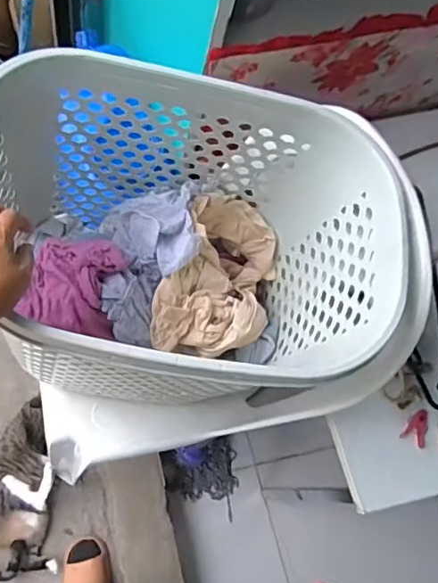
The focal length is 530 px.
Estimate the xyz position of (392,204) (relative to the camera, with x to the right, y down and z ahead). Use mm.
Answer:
(171, -85, 600)

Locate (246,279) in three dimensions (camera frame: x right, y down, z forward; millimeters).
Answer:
(34, -13, 791)

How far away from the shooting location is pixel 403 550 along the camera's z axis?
1260mm

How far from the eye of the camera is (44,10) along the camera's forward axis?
3.752ft

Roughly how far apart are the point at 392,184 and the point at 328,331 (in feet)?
0.555

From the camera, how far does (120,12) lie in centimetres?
112.4

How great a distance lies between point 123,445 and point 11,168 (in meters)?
0.473

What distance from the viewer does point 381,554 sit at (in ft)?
4.125

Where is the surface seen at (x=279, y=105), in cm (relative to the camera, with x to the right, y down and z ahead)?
(6.1, -20.2, 63.4)

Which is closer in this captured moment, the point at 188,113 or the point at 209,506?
the point at 188,113

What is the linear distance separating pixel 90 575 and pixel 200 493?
0.976 ft

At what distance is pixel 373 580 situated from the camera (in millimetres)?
1243

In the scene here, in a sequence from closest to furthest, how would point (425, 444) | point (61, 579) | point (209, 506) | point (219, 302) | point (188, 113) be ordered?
point (188, 113) → point (219, 302) → point (425, 444) → point (61, 579) → point (209, 506)

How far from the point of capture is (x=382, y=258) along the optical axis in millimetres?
601

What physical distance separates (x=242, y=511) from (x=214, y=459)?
0.129m

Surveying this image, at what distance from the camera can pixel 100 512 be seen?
1.100m

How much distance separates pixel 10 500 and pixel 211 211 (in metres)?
0.736

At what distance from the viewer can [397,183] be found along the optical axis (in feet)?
1.981

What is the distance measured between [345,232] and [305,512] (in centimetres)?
83.0

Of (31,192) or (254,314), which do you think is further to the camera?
(31,192)

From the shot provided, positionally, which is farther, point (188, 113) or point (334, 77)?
point (334, 77)

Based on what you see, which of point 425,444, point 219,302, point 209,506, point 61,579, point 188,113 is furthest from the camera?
point 209,506

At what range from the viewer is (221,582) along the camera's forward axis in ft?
3.732
